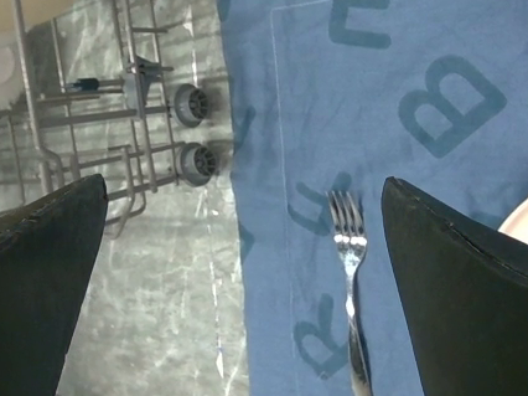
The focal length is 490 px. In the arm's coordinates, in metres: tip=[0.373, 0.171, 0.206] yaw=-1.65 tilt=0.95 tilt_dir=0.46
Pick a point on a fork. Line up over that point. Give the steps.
Fork: at (350, 226)
Going straight down, the gripper lands at: (432, 135)
Error right in the picture ≈ -0.053 m
Error up in the picture ≈ -0.067 m
Picture right, in the arm's axes = (cos(yaw), sin(yaw)) = (cos(-1.65), sin(-1.65)) = (-0.079, -0.997)
Picture up, in the arm's axes = (-sin(yaw), cos(yaw)) = (0.997, -0.079)
Move = error right · picture right + error up · picture up = -0.053 · (-0.079, -0.997) + (-0.067) · (0.997, -0.079) = (-0.063, 0.058) m
Target = tip + move = (0.373, 0.171) + (-0.063, 0.058) = (0.310, 0.229) m
Length of the move = √((-0.063)² + 0.058²) = 0.086 m
Lined up already (within 0.02 m)? 0.086 ≥ 0.02, so no
